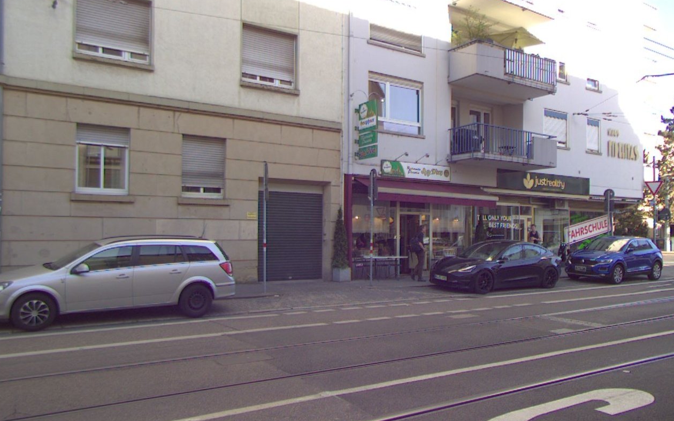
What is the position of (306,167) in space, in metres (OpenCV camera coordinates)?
(-0.91, -1.25, 16.12)

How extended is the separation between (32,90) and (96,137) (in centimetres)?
162

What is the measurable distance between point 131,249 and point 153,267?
51cm

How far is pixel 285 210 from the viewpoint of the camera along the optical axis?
16155 millimetres

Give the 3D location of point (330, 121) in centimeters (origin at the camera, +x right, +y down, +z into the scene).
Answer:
(-19, -264, 1642)

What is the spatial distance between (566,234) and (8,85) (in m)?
22.7

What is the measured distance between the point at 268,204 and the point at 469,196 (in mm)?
7254

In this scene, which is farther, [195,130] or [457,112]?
[457,112]

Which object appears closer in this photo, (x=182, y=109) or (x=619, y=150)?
(x=182, y=109)

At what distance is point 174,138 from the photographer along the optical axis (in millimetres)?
14109

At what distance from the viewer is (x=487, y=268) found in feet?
48.3

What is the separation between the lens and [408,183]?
57.7ft

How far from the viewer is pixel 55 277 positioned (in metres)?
9.22

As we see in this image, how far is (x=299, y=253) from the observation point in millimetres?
16388

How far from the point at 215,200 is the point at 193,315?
4929mm

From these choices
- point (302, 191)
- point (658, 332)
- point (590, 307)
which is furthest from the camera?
point (302, 191)

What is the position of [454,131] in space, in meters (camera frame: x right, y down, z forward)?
(4.25, -2.71, 18.80)

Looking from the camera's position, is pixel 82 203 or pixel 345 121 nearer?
pixel 82 203

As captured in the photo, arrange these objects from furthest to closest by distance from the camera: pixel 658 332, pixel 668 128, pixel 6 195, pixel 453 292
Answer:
pixel 668 128
pixel 453 292
pixel 6 195
pixel 658 332

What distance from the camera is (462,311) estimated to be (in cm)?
990

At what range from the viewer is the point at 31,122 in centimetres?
1251

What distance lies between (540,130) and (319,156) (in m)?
8.83

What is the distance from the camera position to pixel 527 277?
15601mm
